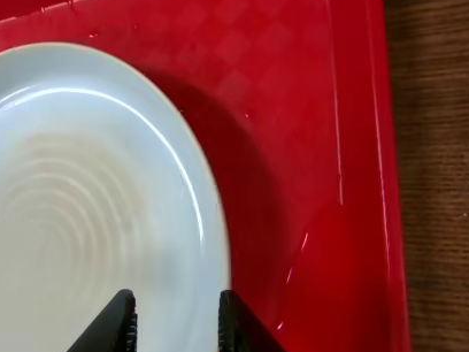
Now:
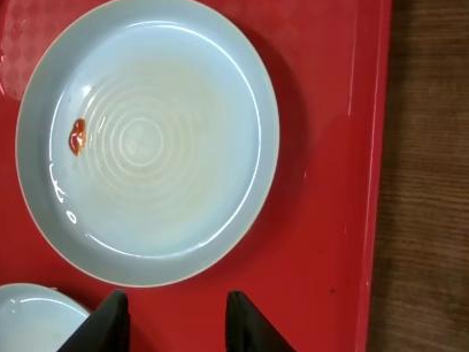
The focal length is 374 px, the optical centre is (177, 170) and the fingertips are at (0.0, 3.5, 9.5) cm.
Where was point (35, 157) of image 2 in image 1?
out of view
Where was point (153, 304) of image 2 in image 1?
out of view
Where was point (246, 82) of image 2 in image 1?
[176, 159]
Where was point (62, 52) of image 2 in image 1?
out of view
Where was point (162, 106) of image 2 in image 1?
[69, 199]
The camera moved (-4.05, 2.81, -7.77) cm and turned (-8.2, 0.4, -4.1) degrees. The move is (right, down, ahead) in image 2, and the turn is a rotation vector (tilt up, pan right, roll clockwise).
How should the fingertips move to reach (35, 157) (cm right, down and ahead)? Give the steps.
Match in image 1: out of view, so can't triangulate
Depth by eye: about 27.3 cm
Right of the camera = (x - centre x) * depth / focal length = (35 - 177) * 27.3 / 374 = -10.4 cm
Down from the camera = (y - centre y) * depth / focal length = (157 - 170) * 27.3 / 374 = -0.9 cm
Offset = (right, down, depth) - fingertips = (-10.4, -0.9, 27.3) - (0.0, 3.5, 9.5) = (-10.4, -4.4, 17.8) cm
Would the fingertips close on that exact spot? no
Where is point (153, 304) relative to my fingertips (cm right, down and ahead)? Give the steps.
Match in image 1: out of view, so can't triangulate
Depth by eye: about 25.1 cm
Right of the camera = (x - centre x) * depth / focal length = (153 - 177) * 25.1 / 374 = -1.6 cm
Down from the camera = (y - centre y) * depth / focal length = (304 - 170) * 25.1 / 374 = 9.0 cm
Offset = (right, down, depth) - fingertips = (-1.6, 9.0, 25.1) - (0.0, 3.5, 9.5) = (-1.6, 5.5, 15.6) cm
Would the fingertips close on that exact spot? no
